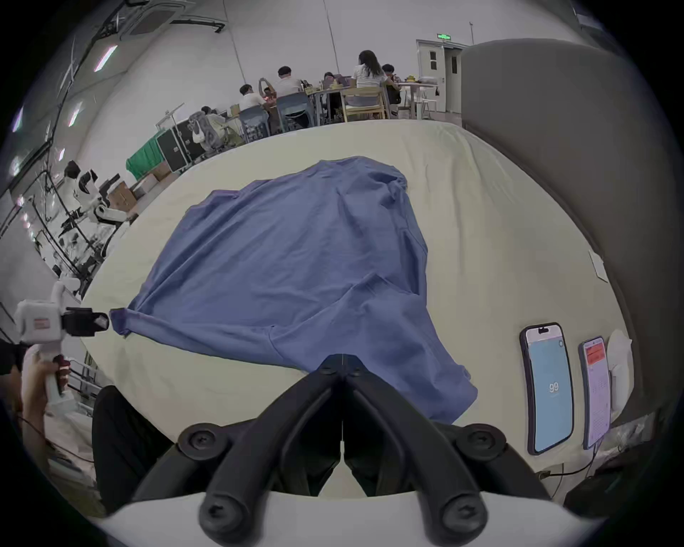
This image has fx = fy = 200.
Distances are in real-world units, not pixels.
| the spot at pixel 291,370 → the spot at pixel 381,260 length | 0.182 m |
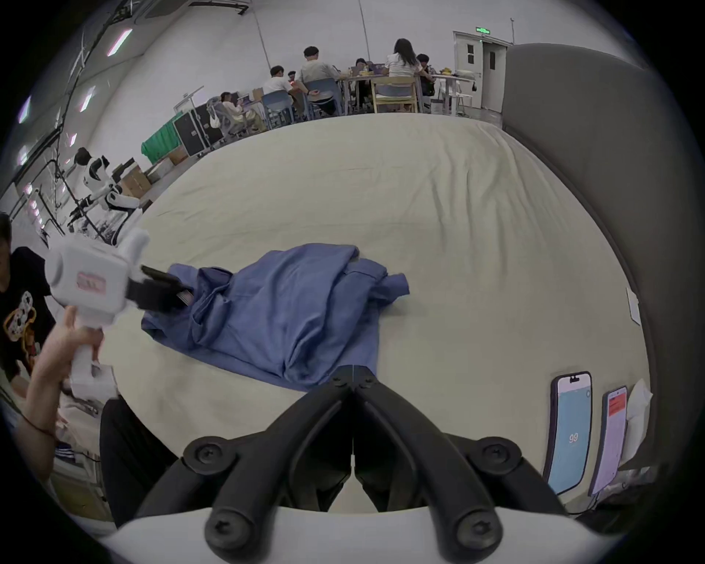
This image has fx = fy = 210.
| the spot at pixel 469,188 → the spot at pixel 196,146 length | 5.867 m |
